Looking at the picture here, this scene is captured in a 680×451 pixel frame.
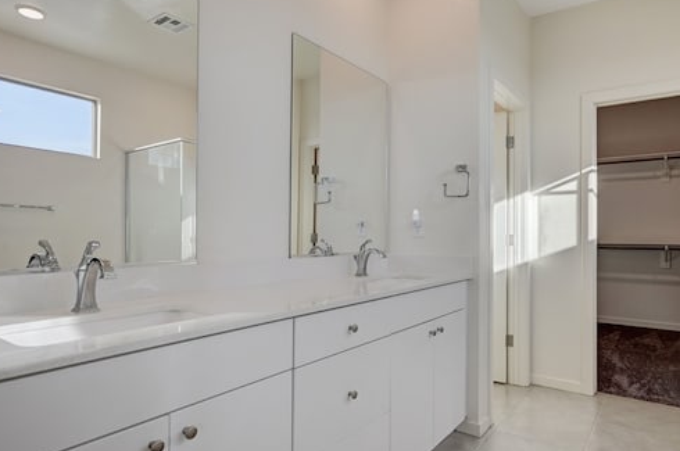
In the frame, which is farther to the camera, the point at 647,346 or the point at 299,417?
the point at 647,346

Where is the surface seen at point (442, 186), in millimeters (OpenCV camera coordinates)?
(614, -229, 2463)

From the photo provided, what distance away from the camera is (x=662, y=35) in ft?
8.64

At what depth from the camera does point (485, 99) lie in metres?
2.41

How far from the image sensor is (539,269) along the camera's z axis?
3025 mm

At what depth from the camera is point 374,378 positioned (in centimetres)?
160

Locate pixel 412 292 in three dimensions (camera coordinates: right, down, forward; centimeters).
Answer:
(33, 30, 183)

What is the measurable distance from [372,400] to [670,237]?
461 centimetres

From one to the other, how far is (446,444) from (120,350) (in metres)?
1.90

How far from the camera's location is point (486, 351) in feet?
7.81

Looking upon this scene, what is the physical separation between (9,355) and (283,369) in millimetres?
643

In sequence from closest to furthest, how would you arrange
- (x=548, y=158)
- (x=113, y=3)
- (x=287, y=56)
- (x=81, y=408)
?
1. (x=81, y=408)
2. (x=113, y=3)
3. (x=287, y=56)
4. (x=548, y=158)

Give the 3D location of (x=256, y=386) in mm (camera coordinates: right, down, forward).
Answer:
(-226, 444, 1168)

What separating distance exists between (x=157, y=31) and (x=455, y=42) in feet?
5.25

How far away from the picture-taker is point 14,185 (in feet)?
4.31

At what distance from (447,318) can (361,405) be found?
30.2 inches

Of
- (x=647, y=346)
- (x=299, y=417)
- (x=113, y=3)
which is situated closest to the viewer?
(x=299, y=417)

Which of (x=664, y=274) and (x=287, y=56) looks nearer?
(x=287, y=56)

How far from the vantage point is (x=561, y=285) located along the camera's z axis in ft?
9.58

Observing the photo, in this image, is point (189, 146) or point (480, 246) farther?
point (480, 246)

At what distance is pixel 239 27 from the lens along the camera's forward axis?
6.24ft

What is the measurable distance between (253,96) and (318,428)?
1403mm

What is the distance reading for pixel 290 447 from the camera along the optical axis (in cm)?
126
